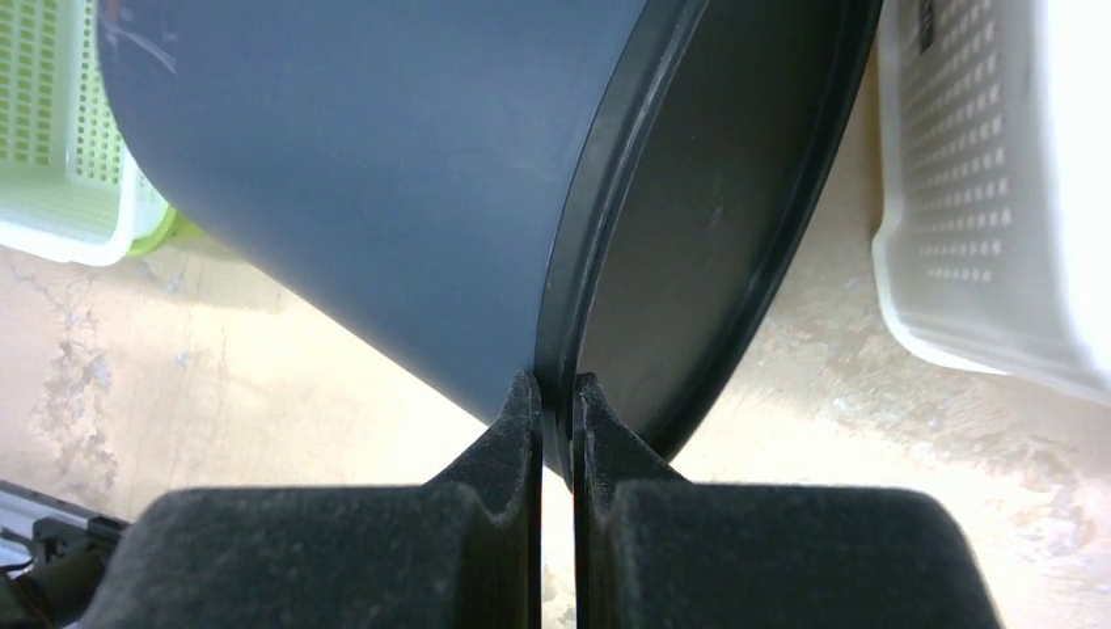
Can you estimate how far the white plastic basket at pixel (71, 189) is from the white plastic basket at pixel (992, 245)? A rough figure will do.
0.69 meters
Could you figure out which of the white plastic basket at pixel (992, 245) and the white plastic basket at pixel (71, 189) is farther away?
the white plastic basket at pixel (71, 189)
